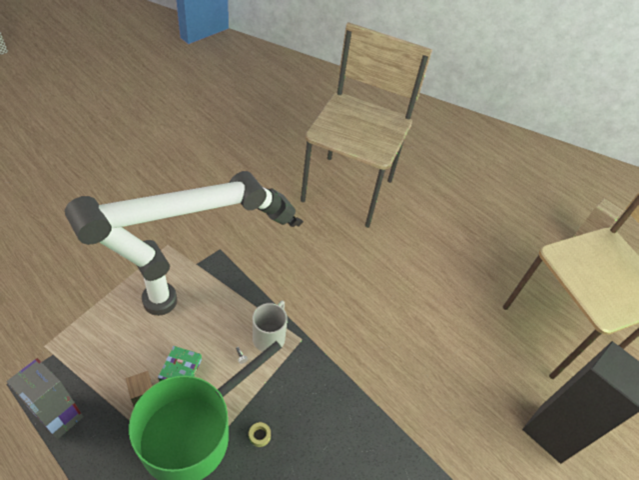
range to the spot at pixel (187, 320): 1.40 m
straight-line distance the box at (180, 363) to the spot at pixel (187, 320): 0.14 m
range to the box at (180, 363): 1.29 m
